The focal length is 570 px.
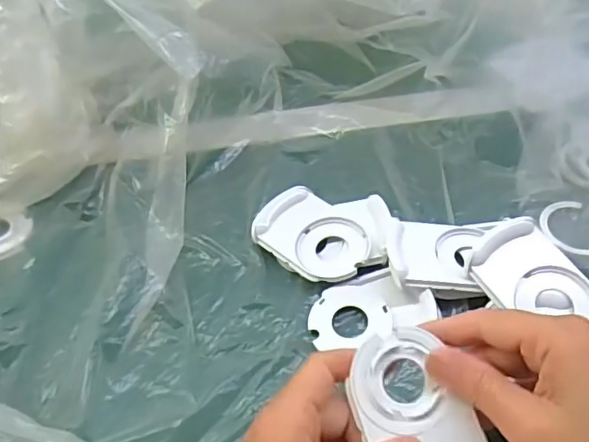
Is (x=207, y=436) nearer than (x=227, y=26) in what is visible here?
Yes

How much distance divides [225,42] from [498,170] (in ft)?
0.797

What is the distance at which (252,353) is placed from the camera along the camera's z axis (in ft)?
1.187

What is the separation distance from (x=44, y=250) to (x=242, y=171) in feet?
0.526

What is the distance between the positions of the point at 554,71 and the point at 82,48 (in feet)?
1.400

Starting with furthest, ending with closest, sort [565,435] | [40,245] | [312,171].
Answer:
[312,171] > [40,245] > [565,435]

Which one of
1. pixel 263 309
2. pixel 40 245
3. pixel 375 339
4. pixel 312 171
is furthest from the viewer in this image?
pixel 312 171

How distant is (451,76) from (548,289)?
202mm

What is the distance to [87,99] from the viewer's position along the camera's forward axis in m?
0.486

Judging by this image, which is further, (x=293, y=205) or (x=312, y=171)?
(x=312, y=171)

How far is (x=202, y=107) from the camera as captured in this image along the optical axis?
43.5cm

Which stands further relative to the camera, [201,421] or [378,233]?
[378,233]

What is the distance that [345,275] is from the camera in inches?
15.05

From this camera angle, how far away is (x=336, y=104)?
518 mm

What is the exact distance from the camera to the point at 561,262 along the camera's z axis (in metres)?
0.353

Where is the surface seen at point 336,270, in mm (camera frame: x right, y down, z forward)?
(29, 34, 384)

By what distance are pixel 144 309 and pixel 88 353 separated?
4.5cm

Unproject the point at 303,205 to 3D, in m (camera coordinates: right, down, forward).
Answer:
(0.007, -0.012, 0.423)

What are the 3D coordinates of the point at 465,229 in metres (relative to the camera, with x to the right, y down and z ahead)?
(0.120, 0.006, 0.398)

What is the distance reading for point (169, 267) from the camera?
0.404m

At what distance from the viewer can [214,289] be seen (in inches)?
15.76

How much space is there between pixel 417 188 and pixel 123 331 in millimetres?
238

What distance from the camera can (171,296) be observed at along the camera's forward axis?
1.294ft
